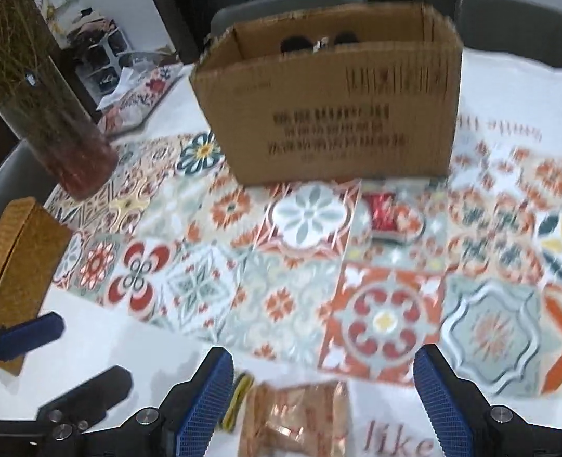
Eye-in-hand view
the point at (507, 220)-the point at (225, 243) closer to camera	the point at (507, 220)
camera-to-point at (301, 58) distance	0.23 m
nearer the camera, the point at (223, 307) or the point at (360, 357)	the point at (360, 357)
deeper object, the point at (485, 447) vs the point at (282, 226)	the point at (282, 226)
